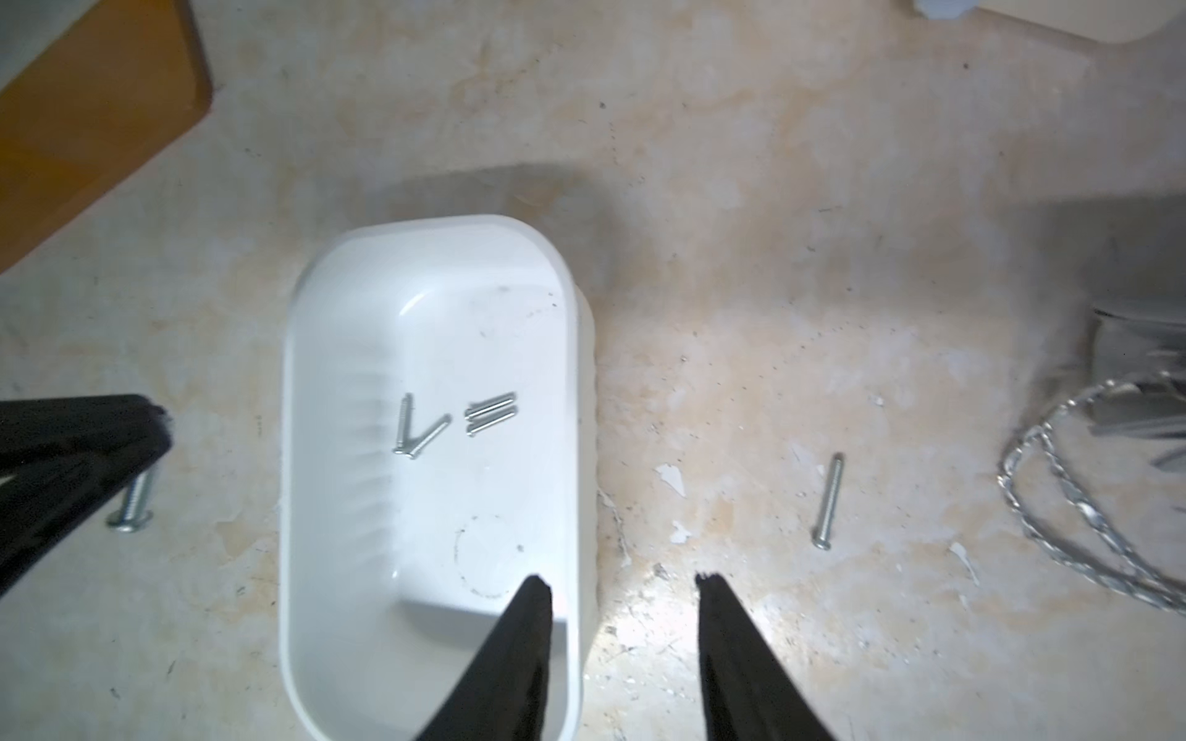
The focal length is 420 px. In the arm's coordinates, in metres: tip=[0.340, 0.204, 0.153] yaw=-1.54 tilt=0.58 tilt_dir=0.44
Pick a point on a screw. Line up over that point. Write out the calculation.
Screw: pixel (821, 533)
Spot straight below the gripper: (665, 480)
Gap right in the picture ≈ 0.079 m
Gap up in the picture ≈ -0.020 m
Picture right, in the arm's axes = (cos(yaw), sin(yaw)) = (cos(-1.54), sin(-1.54)) = (0.031, -1.000)
Picture up, in the arm's axes = (-sin(yaw), cos(yaw)) = (1.000, 0.031)
Move = gap right × picture right + gap up × picture up = 0.079 × (0.031, -1.000) + (-0.020) × (1.000, 0.031) = (-0.018, -0.080) m
Target = tip + move = (0.340, 0.204) + (-0.018, -0.080) = (0.322, 0.124) m
Length of the move = √((-0.018)² + (-0.080)²) = 0.082 m
Lined up to begin with (within 0.02 m)? 0.082 ≥ 0.02, so no
